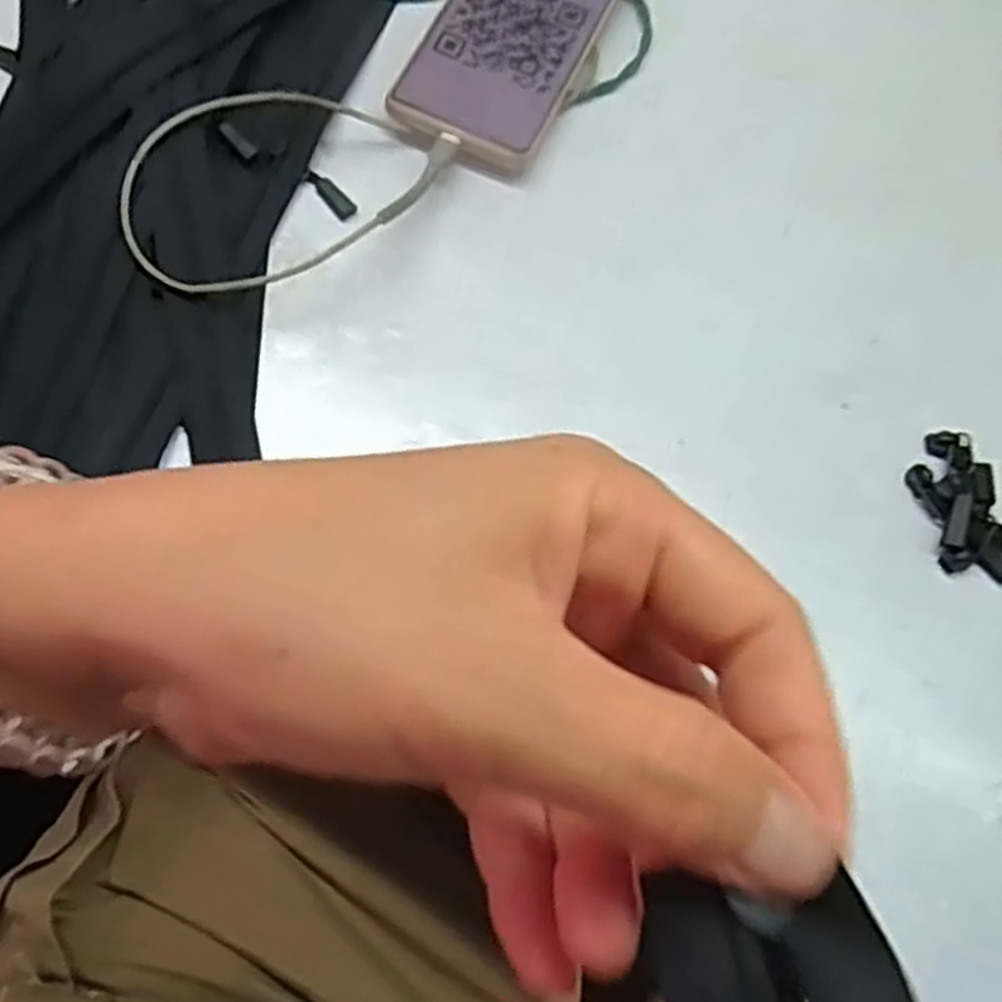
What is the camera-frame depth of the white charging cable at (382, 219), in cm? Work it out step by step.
Opposite edges: (118, 217), (458, 153)
Actual size across the line of sight ≈ 16.3 cm
Apparent size = √((458 − 118)² + (217 − 153)²) = 346 px
Focal length ≈ 950 px
Depth = focal length × actual size / apparent size = 950 × 16.3 / 346 = 44.8 cm
